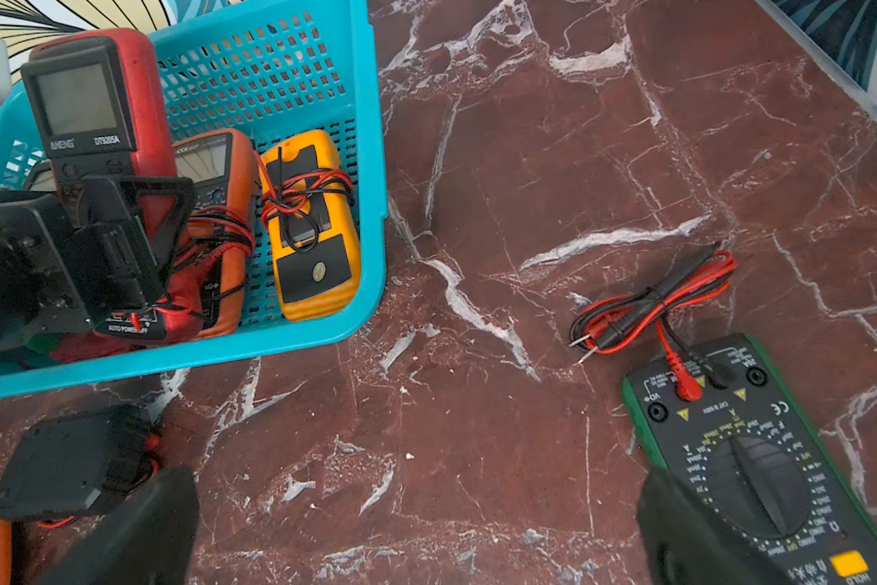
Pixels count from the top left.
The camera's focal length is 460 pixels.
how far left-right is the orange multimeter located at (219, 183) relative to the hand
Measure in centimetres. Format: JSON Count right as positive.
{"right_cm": -16.1}
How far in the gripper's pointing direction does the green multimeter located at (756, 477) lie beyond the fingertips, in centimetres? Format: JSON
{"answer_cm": 9.6}
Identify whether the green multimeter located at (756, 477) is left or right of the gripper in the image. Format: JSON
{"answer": "right"}
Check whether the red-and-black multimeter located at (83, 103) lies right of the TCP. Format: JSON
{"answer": false}
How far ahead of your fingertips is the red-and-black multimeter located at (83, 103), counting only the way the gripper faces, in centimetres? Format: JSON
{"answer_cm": 21.3}
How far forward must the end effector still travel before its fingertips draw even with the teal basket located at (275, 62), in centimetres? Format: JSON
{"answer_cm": 35.3}
